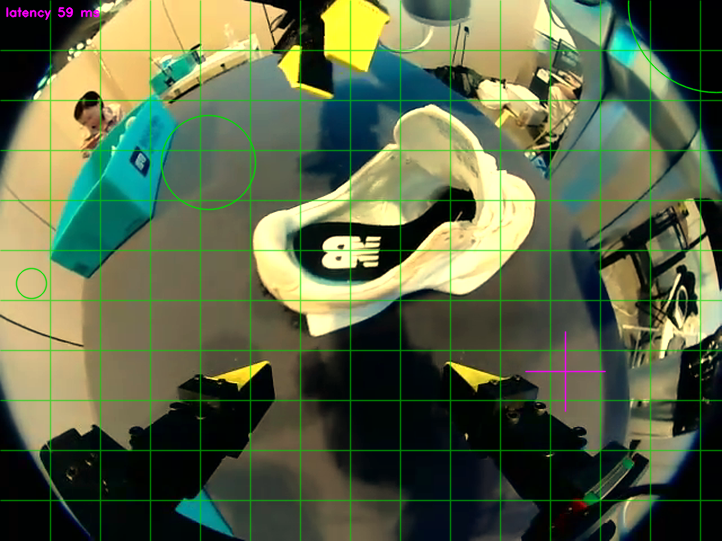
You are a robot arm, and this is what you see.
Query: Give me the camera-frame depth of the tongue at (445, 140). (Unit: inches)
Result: 4.4 inches
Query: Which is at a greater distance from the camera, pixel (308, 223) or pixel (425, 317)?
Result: pixel (425, 317)
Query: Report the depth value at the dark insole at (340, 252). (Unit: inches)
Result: 6.7 inches
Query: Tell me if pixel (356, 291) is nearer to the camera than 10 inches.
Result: yes
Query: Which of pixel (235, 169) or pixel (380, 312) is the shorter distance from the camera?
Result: pixel (380, 312)
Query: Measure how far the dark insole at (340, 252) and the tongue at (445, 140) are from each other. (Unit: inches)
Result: 4.1 inches
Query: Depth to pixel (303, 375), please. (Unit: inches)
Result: 8.4 inches
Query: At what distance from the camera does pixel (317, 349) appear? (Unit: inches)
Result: 8.7 inches
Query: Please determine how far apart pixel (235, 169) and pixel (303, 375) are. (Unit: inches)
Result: 12.4 inches
